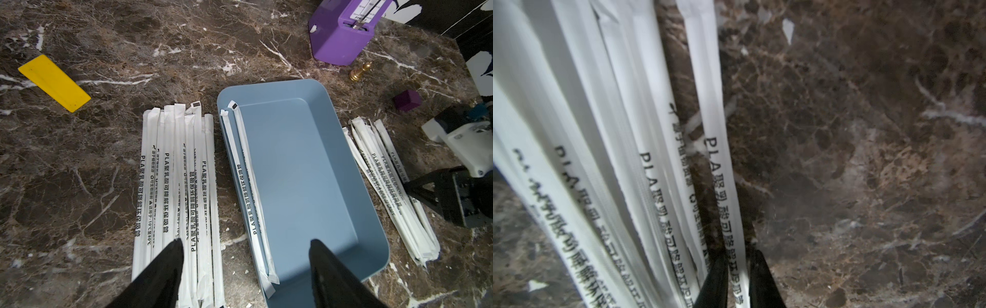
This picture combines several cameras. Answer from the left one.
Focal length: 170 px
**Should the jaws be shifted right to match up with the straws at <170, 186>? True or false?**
false

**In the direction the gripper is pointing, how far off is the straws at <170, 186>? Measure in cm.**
11.5 centimetres

